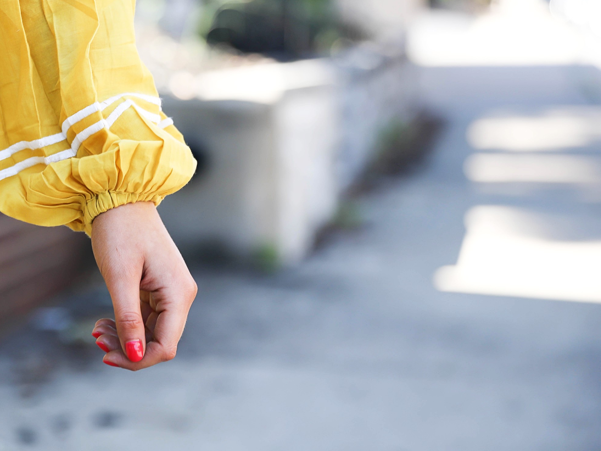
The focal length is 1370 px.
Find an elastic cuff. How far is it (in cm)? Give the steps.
Position in the image: (112, 203)
Edges: (83, 214), (162, 195)
Span in the image = sqrt((162 - 83)^2 + (214 - 195)^2) = 81 px
Real span ≈ 6.6 cm
Distance = focal length * real span / span in the image = 1370 * 6.6 / 81 = 111.6 cm
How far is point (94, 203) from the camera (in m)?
1.13
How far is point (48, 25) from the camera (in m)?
1.15
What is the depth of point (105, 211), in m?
1.12
